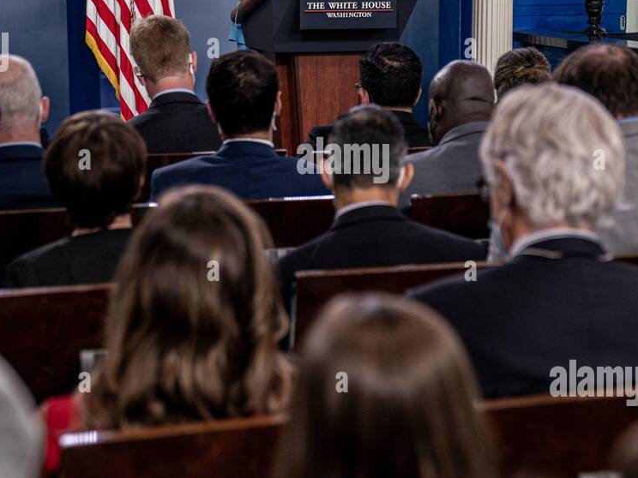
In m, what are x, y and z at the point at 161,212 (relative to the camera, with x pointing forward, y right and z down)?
(1.66, -0.24, -0.04)

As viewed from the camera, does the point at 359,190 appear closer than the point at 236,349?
No

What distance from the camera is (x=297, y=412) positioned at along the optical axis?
41.8 inches

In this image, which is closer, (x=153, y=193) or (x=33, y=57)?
(x=153, y=193)

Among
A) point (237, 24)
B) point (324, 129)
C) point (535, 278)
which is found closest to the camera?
point (535, 278)

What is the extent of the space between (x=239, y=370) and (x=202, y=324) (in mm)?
91

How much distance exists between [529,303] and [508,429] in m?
0.38

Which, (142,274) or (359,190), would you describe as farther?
(359,190)

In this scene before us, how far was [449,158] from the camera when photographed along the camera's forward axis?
11.3ft

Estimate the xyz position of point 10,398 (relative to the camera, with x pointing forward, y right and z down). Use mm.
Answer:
(844, -232, 120)

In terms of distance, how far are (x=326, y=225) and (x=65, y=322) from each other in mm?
1085

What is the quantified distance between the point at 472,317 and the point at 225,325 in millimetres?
488

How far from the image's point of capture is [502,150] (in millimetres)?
2094

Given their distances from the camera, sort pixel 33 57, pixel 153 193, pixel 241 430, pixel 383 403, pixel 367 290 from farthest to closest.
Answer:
pixel 33 57, pixel 153 193, pixel 367 290, pixel 241 430, pixel 383 403

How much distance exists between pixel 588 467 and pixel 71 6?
695cm

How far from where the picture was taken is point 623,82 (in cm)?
295

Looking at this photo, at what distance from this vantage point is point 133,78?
7343mm

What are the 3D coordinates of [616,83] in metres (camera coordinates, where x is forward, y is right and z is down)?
(2.95, 0.80, -0.42)

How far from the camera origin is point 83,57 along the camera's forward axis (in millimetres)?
8029

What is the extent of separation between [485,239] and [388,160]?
55cm

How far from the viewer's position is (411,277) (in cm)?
228

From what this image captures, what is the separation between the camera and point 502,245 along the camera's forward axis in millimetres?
2614

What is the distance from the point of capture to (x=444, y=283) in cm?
192
